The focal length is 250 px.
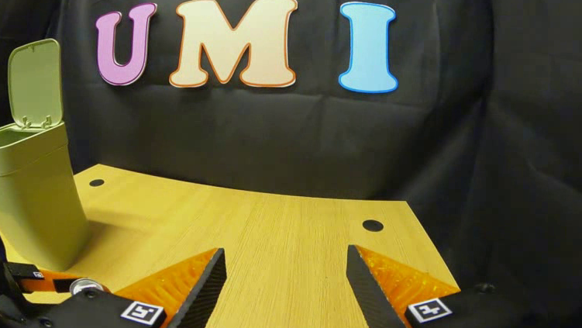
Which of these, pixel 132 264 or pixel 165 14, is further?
pixel 165 14

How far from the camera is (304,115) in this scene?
0.636 m

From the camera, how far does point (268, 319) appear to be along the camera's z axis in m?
0.314

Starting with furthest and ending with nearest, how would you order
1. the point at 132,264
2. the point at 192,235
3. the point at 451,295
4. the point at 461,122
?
the point at 461,122 > the point at 192,235 > the point at 132,264 > the point at 451,295

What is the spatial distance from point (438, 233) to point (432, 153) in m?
0.353

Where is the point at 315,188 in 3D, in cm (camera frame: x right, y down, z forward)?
(7.3, 8.3, 71.9)

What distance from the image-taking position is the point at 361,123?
2.074 ft

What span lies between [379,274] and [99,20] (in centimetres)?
101.4

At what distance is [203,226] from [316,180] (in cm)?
34.5

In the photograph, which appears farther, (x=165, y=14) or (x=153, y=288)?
(x=165, y=14)

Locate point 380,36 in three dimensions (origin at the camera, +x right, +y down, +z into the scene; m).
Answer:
(0.244, -0.383, 0.549)

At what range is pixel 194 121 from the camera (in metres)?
0.660

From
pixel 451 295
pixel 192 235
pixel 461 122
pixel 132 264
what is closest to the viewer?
pixel 451 295

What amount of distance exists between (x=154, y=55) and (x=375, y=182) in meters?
0.793

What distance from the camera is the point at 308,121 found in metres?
0.642

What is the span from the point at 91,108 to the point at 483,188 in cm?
136.8

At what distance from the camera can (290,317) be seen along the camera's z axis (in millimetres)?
322

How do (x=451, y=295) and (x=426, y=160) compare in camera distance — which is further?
(x=426, y=160)

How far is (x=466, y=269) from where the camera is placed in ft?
2.182

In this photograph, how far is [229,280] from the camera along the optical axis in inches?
15.46

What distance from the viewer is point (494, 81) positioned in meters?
0.548

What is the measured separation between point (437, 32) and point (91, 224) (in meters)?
1.114

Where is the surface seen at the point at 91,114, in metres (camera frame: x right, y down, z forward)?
(-0.702, -0.175, 0.643)
